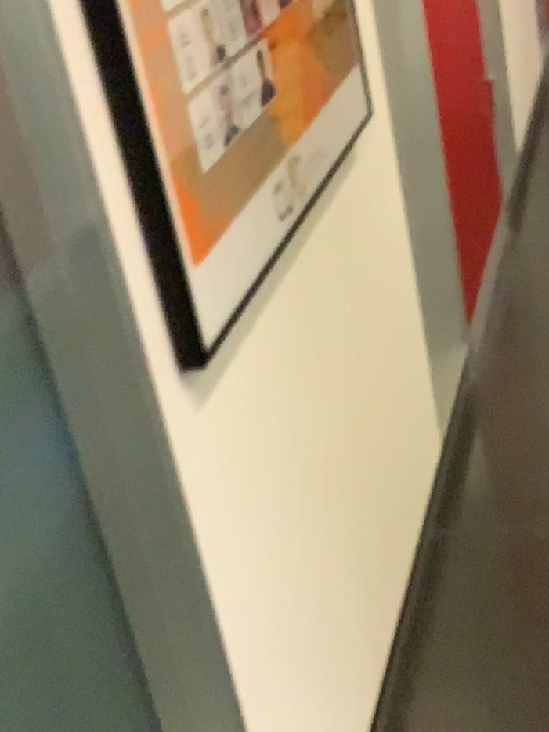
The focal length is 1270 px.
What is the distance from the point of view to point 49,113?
3.57 ft

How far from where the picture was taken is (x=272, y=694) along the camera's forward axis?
5.01 feet

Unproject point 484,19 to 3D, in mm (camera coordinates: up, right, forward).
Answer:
(1110, 669, 4009)

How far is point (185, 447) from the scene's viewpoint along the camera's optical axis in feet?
4.12

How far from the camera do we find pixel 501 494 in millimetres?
2521

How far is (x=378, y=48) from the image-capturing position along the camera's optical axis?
7.65 ft

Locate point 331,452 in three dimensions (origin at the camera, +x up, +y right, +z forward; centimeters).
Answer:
(-12, 8, 180)

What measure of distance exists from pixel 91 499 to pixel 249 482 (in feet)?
0.88

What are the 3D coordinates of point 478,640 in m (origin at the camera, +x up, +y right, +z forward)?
(-0.47, 0.34, 2.12)

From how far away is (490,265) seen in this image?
3.54m

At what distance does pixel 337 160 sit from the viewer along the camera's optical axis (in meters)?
1.88

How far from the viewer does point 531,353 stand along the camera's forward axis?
121 inches

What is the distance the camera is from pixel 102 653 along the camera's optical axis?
4.28 feet
